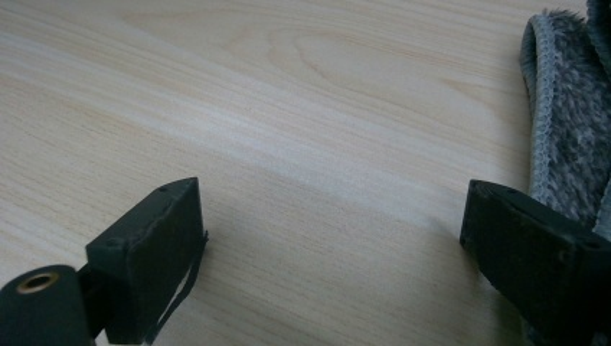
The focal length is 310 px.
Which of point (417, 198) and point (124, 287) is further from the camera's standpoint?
point (417, 198)

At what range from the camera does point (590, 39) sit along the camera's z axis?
111 millimetres

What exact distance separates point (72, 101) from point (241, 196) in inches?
3.42

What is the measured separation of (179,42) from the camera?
0.148 meters

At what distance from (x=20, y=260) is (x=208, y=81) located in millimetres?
91

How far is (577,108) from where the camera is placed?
0.099 meters

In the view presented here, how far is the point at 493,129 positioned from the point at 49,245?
0.166 metres

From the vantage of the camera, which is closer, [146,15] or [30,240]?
[30,240]

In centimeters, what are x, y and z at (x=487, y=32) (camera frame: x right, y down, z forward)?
(9.1, -7.0, 15.3)

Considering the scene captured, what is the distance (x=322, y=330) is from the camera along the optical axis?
90mm

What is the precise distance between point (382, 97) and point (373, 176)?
39 millimetres

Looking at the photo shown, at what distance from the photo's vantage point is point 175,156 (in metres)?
0.118

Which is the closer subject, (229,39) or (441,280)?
(441,280)

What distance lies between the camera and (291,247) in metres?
0.102

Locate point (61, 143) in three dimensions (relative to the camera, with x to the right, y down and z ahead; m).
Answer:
(-0.094, -0.012, 0.120)

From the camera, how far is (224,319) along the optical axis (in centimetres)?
9.1

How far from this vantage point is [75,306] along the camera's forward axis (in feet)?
0.160

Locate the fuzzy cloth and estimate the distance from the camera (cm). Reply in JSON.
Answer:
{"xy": [568, 130], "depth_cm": 9.6}
